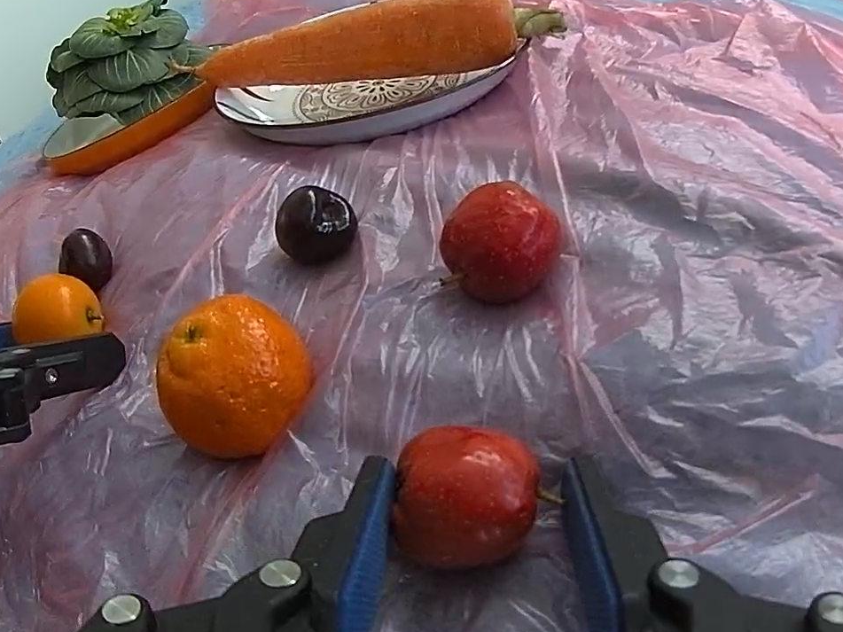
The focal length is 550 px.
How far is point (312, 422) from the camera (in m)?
0.140
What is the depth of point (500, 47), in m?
0.253
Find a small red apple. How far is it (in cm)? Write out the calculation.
Position in the image: (466, 495)
Edge pixels: (397, 491), (537, 505)
Size in pixels = sqrt((537 - 397)^2 + (505 - 491)^2) = 141 px
Physical size: about 2.9 cm
Distance = focal length * physical size / size in pixels = 550 * 2.9 / 141 = 11.3 cm
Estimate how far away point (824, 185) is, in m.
0.166
